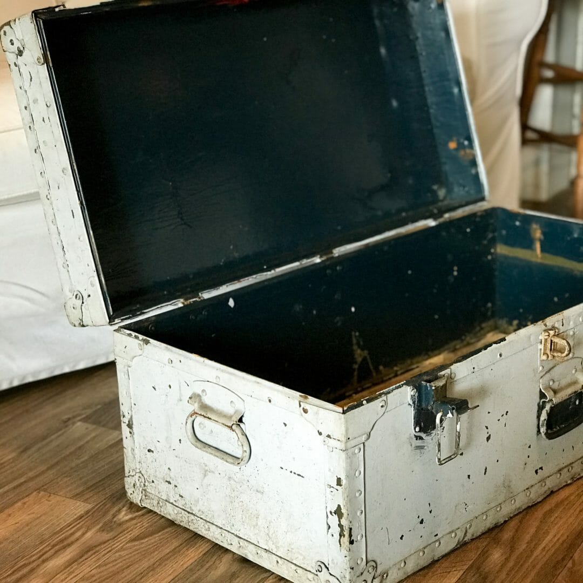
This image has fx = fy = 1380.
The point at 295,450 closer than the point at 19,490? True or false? True.
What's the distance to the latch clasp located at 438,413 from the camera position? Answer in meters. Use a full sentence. The camera's distance to the latch clasp located at 438,413 comes out to 1.65 m.
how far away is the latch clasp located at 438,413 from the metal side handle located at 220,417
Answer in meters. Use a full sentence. A string stretched from the metal side handle located at 220,417 to the latch clasp located at 438,413 would measure 0.27 m.
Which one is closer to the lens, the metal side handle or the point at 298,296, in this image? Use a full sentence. Between the point at 298,296 and the metal side handle, the nearer to the camera turns out to be the metal side handle.
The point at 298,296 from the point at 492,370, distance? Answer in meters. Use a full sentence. The distance of the point at 298,296 from the point at 492,370 is about 0.42 m.
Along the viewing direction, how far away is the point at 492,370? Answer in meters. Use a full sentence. Relative to the camera, the point at 492,370 sits at a depth of 1.73 m.
